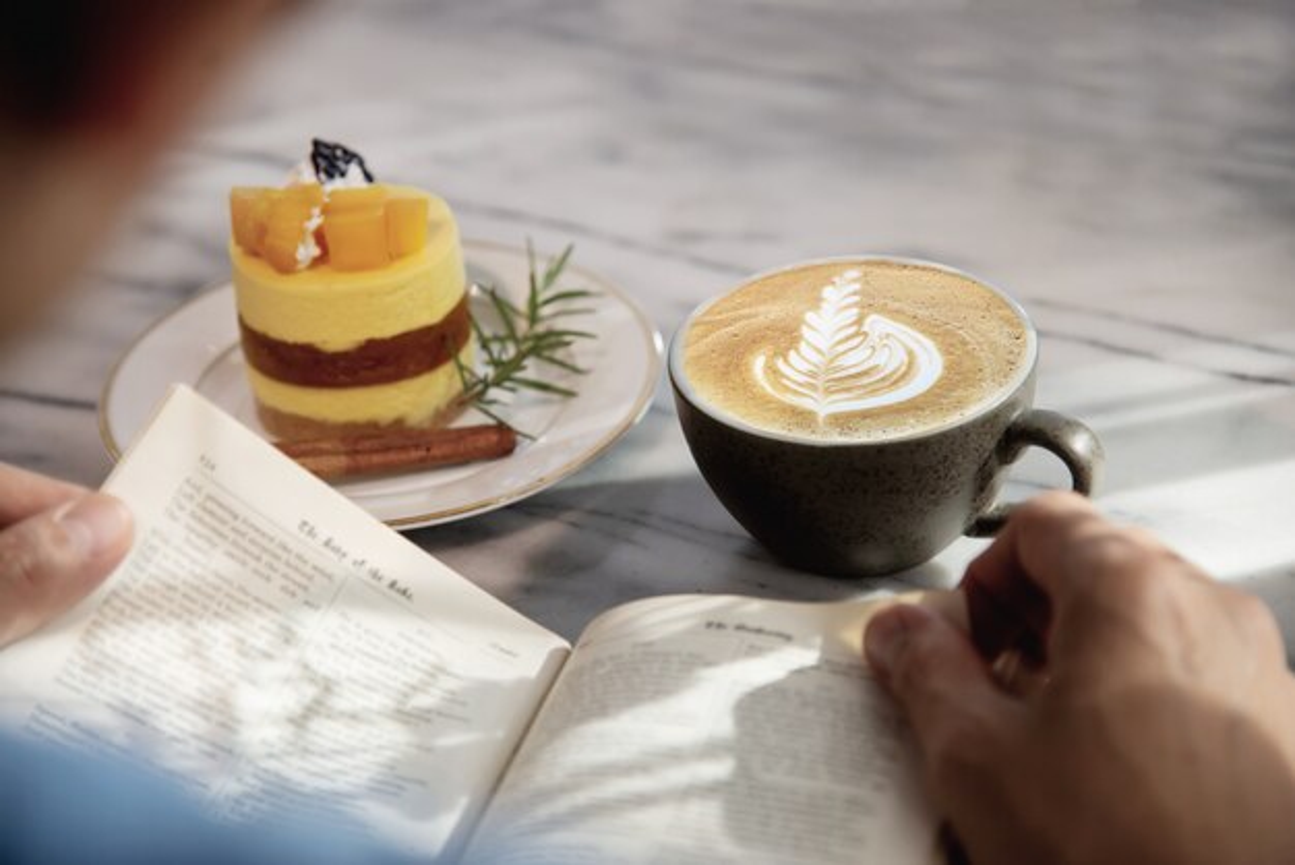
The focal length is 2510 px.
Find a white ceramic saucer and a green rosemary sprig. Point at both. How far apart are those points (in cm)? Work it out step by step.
White ceramic saucer: pixel (431, 491), depth: about 74.5 cm
Green rosemary sprig: pixel (524, 340), depth: about 80.1 cm
Offset across the image: about 5.3 cm
Depth offset = 80.1 - 74.5 = 5.6 cm
Total distance = sqrt(offset across the image^2 + depth offset^2) = sqrt(5.3^2 + 5.6^2) = 7.7 cm
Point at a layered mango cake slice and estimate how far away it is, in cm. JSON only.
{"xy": [348, 301], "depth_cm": 75.8}
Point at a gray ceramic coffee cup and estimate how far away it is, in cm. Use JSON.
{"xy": [878, 476], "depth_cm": 65.8}
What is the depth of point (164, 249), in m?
0.930
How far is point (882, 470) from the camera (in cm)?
65.6
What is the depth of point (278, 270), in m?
0.760
